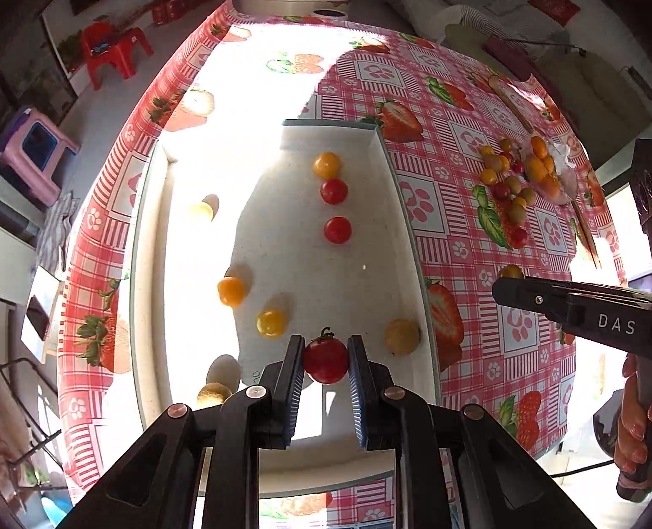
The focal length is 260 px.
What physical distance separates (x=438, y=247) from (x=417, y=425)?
0.197 m

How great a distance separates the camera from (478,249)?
238 millimetres

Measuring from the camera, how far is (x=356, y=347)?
109 mm

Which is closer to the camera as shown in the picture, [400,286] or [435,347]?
[435,347]

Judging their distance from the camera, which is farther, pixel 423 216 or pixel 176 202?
pixel 423 216

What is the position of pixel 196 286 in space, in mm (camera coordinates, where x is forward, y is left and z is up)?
(182, 100, -16)

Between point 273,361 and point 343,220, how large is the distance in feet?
0.389

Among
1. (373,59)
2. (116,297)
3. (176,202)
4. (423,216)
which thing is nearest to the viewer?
(116,297)

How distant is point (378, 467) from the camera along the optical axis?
0.471ft

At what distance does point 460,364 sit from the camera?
0.198 meters

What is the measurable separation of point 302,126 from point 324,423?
0.249 metres

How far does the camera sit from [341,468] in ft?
0.492

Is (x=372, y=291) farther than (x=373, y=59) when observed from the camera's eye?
No

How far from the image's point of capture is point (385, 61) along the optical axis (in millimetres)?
331

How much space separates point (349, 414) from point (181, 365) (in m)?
0.132

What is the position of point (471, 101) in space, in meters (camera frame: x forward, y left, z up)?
(0.342, -0.258, 0.296)

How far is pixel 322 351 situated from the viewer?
111 mm

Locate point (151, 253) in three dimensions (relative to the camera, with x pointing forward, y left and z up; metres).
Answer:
(0.179, 0.144, 0.011)

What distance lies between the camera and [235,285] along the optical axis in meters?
0.172

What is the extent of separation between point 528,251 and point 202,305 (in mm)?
356

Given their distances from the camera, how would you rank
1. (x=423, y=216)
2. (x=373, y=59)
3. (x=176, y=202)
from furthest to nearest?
(x=373, y=59) → (x=423, y=216) → (x=176, y=202)

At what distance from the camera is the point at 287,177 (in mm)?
223

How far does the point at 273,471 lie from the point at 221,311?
13.1 centimetres
